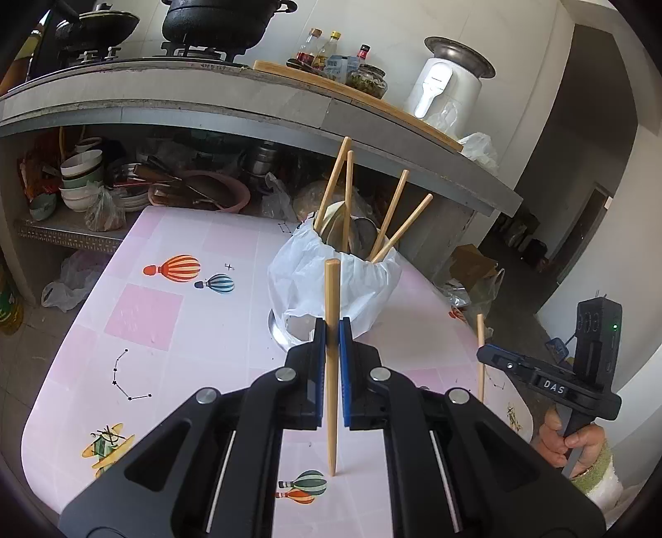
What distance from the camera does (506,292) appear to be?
7.078 feet

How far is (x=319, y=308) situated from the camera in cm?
24.8

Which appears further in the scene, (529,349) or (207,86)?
(529,349)

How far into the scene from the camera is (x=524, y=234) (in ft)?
12.18

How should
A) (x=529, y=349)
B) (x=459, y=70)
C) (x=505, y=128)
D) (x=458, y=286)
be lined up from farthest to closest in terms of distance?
(x=529, y=349) > (x=505, y=128) > (x=458, y=286) > (x=459, y=70)

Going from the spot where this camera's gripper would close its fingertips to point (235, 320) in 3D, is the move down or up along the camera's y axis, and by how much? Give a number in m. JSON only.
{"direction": "down", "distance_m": 0.044}

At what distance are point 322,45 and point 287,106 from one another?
0.58m

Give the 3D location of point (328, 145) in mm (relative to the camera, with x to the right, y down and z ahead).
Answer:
(-8, -215, 431)

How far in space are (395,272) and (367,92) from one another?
2.057 ft

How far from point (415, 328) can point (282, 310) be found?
273 mm

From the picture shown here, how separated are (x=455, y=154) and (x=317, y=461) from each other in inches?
22.25

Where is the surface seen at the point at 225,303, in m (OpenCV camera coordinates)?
(-0.154, 0.057, 0.340)

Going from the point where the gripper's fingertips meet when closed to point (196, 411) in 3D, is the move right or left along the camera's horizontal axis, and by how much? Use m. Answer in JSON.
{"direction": "left", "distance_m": 0.039}

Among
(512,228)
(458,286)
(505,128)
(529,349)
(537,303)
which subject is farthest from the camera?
(512,228)

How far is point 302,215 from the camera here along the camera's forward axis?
0.66 metres

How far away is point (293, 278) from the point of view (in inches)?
9.81

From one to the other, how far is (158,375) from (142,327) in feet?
0.23

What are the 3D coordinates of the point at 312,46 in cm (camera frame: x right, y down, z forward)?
(-6.8, -73.4, 63.0)

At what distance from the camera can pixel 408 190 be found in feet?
2.43

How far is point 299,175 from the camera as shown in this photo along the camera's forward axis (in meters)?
0.79

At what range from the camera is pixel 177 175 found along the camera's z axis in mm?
598

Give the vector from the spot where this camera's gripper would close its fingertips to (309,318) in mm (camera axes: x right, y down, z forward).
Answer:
(-24, 23, 131)

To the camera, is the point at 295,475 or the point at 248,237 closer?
the point at 295,475

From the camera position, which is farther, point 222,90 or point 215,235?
point 215,235

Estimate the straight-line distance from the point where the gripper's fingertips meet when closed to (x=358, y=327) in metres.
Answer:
0.12

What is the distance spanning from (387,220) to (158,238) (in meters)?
0.38

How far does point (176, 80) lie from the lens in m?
0.25
